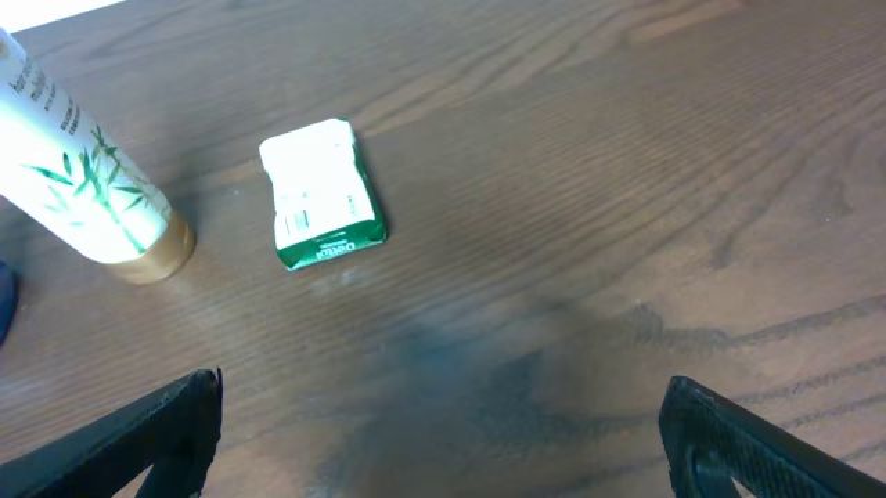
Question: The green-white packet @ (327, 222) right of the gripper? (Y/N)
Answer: N.

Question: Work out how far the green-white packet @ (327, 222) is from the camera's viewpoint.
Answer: 23 cm.

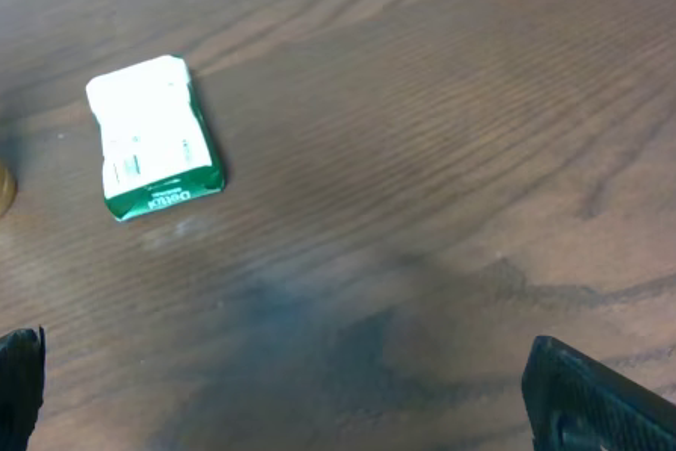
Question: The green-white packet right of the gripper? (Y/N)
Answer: N.

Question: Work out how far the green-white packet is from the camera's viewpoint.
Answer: 23 cm.

